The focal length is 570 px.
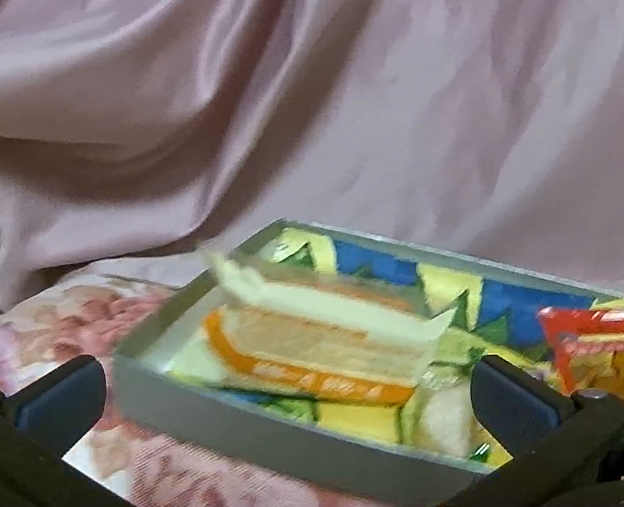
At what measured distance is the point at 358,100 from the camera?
0.529m

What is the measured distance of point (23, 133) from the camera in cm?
34.6

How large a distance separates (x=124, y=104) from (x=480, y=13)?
1.103 feet

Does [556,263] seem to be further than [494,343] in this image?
Yes

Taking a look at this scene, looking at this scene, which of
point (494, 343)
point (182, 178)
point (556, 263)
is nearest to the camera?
point (494, 343)

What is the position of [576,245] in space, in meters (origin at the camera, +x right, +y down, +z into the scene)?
(0.265, -0.005, 0.522)

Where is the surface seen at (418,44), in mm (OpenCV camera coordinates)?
(103, -199, 508)

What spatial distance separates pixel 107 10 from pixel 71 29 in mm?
57

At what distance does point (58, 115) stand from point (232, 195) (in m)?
0.192

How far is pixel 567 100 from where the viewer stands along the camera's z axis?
45.5 centimetres

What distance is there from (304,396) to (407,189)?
11.53 inches

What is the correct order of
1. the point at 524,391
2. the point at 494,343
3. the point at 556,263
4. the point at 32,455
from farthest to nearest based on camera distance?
the point at 556,263 → the point at 494,343 → the point at 524,391 → the point at 32,455

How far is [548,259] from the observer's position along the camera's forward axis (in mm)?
531

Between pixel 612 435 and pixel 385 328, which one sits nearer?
pixel 612 435

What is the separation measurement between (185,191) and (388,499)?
1.061 feet

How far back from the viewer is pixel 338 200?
0.542m

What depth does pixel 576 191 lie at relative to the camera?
492 mm

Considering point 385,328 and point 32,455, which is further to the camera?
point 385,328

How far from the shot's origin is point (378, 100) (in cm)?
52.5

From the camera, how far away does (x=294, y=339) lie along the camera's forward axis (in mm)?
272

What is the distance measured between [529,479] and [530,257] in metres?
0.498

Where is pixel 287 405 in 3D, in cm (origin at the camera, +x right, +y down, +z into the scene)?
(-1.2, 8.0, 28.8)

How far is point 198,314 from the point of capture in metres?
0.320
